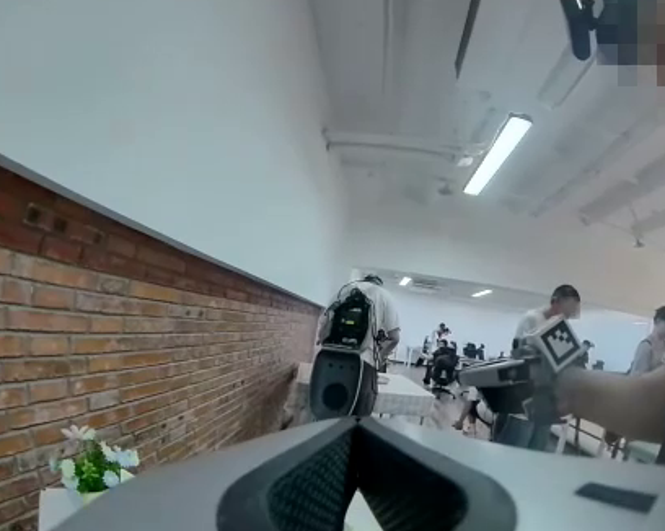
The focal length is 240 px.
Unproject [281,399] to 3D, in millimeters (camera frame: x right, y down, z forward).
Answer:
(-513, 1289, 2137)

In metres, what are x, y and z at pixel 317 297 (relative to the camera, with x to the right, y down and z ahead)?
(-0.163, 0.329, 2.545)

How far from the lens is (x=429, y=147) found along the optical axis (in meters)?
1.956

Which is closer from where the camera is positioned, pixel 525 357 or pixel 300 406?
pixel 525 357

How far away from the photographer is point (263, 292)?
163.7cm

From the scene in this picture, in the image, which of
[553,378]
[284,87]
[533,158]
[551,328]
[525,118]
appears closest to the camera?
[553,378]

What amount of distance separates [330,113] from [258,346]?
208.1 centimetres

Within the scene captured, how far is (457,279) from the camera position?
11.032 feet

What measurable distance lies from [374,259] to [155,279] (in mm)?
3069

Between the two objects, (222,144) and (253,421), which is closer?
(222,144)

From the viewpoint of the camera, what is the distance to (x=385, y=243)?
360.0 centimetres

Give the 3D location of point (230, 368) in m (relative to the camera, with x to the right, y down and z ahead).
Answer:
(-0.590, 0.578, 1.273)

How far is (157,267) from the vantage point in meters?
0.768

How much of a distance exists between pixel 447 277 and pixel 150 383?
11.693ft

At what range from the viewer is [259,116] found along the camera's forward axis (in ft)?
3.404

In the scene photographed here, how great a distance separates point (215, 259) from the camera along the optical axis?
91.8 cm

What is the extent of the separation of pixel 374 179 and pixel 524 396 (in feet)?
10.813

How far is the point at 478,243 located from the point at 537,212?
3.958 ft

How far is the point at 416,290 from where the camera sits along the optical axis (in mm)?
5326

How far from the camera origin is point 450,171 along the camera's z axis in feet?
8.532

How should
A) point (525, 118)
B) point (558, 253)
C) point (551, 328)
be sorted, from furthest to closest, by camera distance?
point (558, 253), point (525, 118), point (551, 328)

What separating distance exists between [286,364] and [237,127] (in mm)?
1980

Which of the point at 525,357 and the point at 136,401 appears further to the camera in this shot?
the point at 136,401
